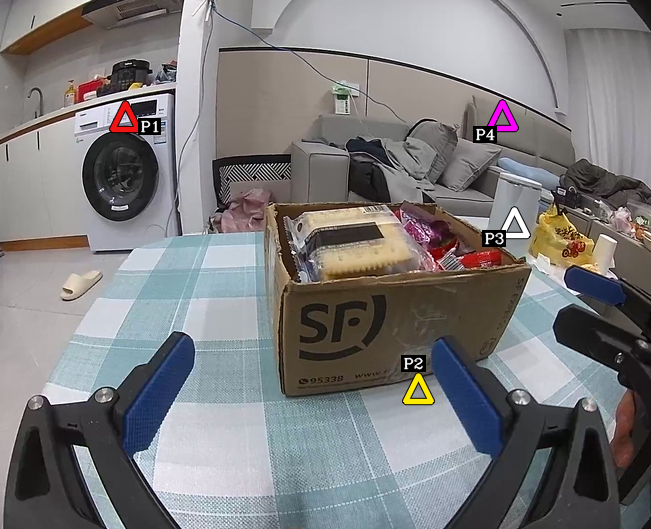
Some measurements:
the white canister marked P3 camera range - 27.2 in
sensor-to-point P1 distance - 41.6 in
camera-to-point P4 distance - 87.0 in
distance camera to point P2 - 8.9 in
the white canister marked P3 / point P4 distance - 95.7 in
